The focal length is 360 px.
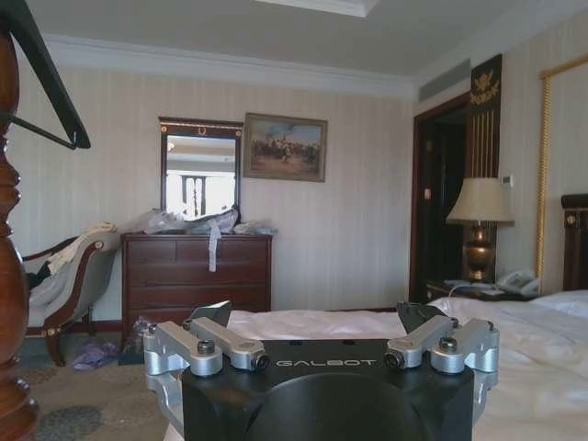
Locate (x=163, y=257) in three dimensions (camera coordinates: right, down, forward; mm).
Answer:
(-1029, 254, 2834)

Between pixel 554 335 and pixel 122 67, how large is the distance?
3.565 m

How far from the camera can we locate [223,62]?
132.74 inches

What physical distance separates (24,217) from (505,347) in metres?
3.539

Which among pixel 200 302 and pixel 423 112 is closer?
pixel 200 302

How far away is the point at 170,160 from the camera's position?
3235mm

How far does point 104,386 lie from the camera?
2.166 metres

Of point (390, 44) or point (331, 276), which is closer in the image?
point (390, 44)

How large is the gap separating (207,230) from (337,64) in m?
2.050

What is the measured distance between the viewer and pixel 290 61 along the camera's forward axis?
3445 millimetres

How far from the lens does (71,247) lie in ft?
8.159

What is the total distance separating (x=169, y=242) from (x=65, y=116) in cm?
244.5

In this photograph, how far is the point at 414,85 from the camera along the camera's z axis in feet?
12.424

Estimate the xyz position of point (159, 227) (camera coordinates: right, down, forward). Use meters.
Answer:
(-1.079, 0.016, 2.871)

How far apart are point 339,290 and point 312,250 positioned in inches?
19.98

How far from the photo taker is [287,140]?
351.7 centimetres

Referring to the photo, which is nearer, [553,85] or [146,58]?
[553,85]

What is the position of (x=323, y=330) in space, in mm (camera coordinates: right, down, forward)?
(108, 397, 1368)

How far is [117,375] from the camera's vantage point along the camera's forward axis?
7.570ft

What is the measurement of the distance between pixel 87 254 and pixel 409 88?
3.377m

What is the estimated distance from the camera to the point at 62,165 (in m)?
3.084

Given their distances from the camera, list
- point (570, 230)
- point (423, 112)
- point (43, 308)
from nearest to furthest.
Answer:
1. point (570, 230)
2. point (43, 308)
3. point (423, 112)

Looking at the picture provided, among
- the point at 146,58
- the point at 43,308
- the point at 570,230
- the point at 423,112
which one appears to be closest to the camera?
the point at 570,230
